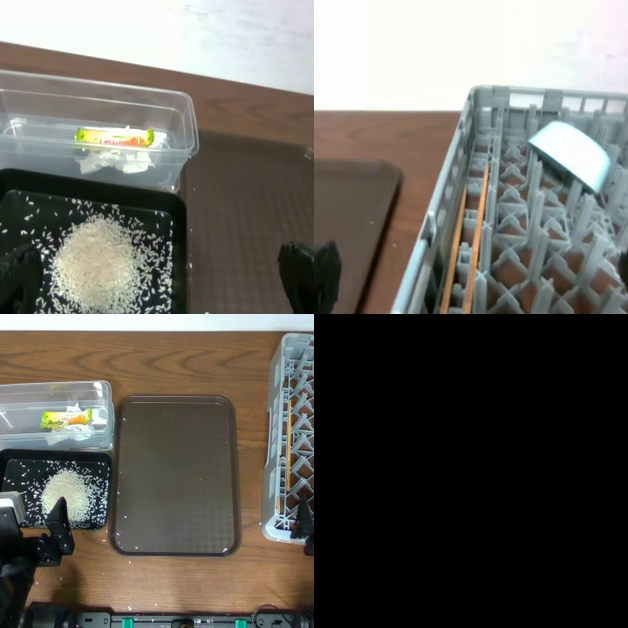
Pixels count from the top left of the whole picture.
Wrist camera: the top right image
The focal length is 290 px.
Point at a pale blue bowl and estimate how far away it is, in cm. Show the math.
Position in the image: (573, 152)
Edges: (539, 130), (604, 179)
Size in the image = √((604 − 539)² + (179 − 130)²) = 81 px
Physical size ≈ 10.1 cm
Depth = focal length × physical size / size in the image = 290 × 10.1 / 81 = 36.2 cm
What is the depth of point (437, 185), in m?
0.303
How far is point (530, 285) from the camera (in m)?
0.317
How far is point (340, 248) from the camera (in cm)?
35.5
